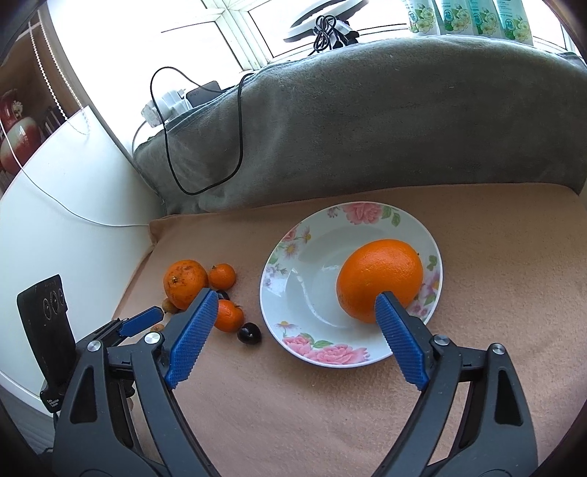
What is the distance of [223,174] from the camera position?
32.9cm

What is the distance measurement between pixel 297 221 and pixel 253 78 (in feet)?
0.662

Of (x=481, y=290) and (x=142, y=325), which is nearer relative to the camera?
(x=481, y=290)

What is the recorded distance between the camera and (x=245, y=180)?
12.23 inches

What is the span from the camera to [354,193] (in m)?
0.283

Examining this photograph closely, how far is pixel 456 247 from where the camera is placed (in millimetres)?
192

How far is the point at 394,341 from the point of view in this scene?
0.082m

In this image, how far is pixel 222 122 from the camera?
0.846 feet

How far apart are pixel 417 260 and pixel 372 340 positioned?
7.4cm

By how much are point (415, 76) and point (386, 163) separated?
0.106 m

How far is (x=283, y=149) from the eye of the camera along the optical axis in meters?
0.248

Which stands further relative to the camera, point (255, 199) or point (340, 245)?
point (255, 199)

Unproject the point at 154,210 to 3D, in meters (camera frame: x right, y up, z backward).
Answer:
(-0.346, 0.051, -0.474)

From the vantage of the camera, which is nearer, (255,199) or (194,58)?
(255,199)

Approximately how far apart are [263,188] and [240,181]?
46mm

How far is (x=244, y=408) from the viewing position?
17.1cm

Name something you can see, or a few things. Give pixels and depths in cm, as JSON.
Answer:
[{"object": "floral plate", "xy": [279, 315], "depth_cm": 20.9}, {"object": "orange", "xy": [379, 279], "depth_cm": 15.2}]

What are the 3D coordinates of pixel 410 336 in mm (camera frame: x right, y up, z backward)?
(43, -40, -71)
